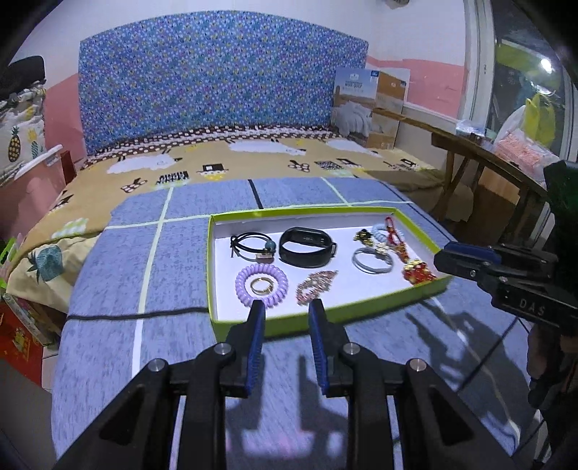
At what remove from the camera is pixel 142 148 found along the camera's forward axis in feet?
2.86

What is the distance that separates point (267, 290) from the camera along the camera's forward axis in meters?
0.21

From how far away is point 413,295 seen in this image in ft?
0.66

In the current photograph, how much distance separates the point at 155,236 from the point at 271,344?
0.21 metres

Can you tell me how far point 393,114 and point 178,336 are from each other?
717mm

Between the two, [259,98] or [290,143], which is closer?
[290,143]

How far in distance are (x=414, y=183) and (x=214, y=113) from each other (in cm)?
115.5

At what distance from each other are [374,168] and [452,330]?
821mm

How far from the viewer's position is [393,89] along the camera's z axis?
38.86 inches

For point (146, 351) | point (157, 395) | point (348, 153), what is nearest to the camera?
point (157, 395)

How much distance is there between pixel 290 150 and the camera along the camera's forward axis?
926 millimetres

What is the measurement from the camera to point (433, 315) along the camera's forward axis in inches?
7.92

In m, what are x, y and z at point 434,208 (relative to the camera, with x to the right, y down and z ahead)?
(0.612, -0.166, 0.761)

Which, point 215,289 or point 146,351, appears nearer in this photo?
point 146,351

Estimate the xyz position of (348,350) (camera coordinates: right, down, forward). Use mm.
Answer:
(24, 39, 76)

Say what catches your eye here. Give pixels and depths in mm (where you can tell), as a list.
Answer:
- black cord bracelet (249, 243)
- blue checked cloth (173, 253): 244 mm
- purple coil tie (261, 284)
- red charm (417, 271): 233 mm
- black band (307, 247)
- grey hair tie (372, 260)

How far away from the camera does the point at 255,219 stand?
10.83 inches

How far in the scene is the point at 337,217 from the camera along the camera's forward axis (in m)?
0.31
